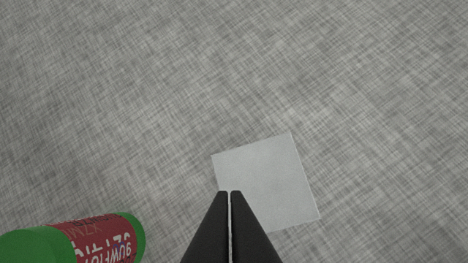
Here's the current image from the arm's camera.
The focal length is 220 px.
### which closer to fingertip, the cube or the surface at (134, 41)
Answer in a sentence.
In the comparison of the cube and the surface at (134, 41), the gripper's nearest is the cube.

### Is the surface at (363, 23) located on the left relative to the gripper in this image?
no

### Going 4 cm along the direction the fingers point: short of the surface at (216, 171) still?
yes

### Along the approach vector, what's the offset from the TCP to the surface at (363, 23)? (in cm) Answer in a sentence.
Depth-wise, along the approach, the surface at (363, 23) lies in front of the fingers by 17.0 cm.

